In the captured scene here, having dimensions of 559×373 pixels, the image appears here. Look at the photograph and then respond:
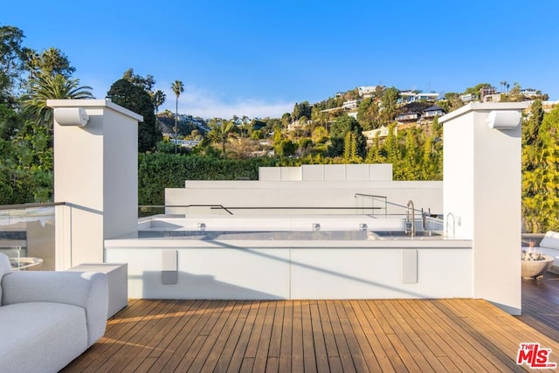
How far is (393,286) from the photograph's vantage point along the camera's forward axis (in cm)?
354

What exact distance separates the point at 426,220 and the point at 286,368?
9.60 feet

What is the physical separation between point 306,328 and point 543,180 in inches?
356

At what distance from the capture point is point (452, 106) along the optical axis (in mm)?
46469

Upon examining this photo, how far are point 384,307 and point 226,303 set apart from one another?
1408mm

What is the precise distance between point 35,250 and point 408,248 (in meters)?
3.32

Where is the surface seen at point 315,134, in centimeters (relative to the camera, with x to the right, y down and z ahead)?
(391, -565, 4088)

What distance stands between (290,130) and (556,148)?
36183 millimetres

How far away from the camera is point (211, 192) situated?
10133mm

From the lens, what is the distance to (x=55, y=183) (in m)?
3.51

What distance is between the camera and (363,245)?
354cm

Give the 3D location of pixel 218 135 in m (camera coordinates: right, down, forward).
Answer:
(-4.55, -3.80, 28.44)

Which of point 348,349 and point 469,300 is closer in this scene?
point 348,349

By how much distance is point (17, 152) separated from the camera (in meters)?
13.3

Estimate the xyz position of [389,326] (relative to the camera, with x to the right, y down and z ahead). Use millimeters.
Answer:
(828, 1047, 2842)

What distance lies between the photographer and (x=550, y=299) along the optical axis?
4.18 metres

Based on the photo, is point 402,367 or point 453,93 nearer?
point 402,367

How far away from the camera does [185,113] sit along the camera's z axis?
4566 cm

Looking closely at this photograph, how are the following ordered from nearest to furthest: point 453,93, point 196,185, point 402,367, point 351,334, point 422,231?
point 402,367
point 351,334
point 422,231
point 196,185
point 453,93

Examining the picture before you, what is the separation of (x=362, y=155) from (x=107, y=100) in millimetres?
23003

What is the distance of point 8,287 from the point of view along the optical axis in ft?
7.75

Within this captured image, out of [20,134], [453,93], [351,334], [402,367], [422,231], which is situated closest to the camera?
[402,367]

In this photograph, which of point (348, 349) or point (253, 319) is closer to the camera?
point (348, 349)
